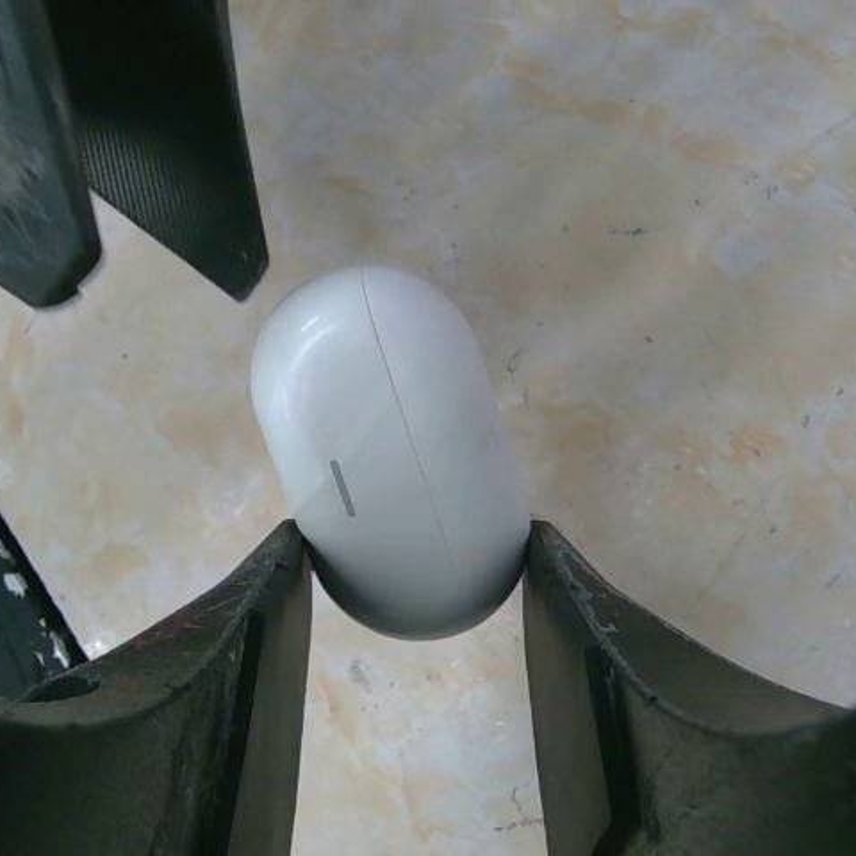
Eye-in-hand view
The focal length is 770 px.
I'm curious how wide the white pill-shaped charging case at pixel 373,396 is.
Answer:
3.7 cm.
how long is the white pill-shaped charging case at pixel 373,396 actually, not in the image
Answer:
6.3 cm.
